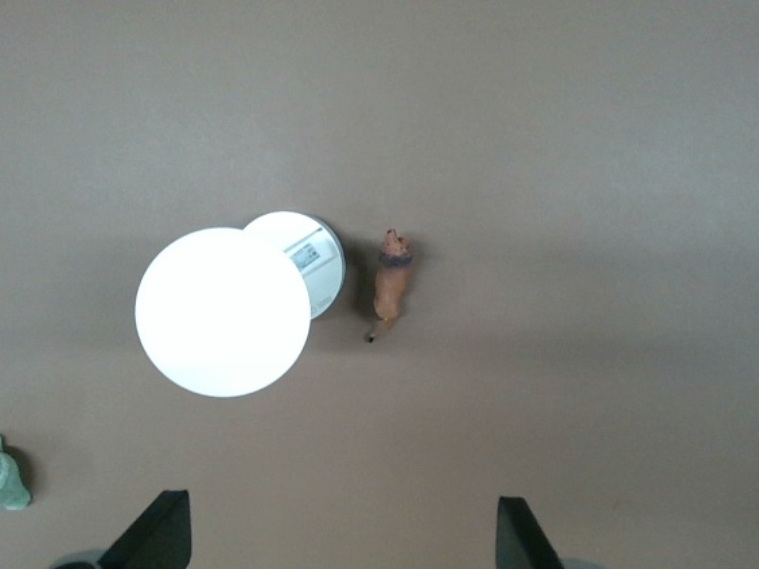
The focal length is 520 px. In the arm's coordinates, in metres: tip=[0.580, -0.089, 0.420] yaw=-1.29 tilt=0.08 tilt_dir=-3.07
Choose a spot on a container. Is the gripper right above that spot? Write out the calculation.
Container: at (319, 256)
Spot straight below the gripper: (374, 320)
Offset right in the picture ~ -0.055 m
Offset up in the picture ~ 0.073 m
Picture right, in the arm's axes = (cos(yaw), sin(yaw)) = (cos(-1.29), sin(-1.29)) = (0.277, -0.961)
Picture up, in the arm's axes = (-sin(yaw), cos(yaw)) = (0.961, 0.277)
Move = offset right * picture right + offset up * picture up = -0.055 * (0.277, -0.961) + 0.073 * (0.961, 0.277) = (0.055, 0.073) m
Goal = tip + move = (0.580, -0.089) + (0.055, 0.073) = (0.635, -0.016) m
Distance to move = sqrt(0.055**2 + 0.073**2) = 0.091 m
Lined up (within 0.02 m)? 0.091 >= 0.02, so no
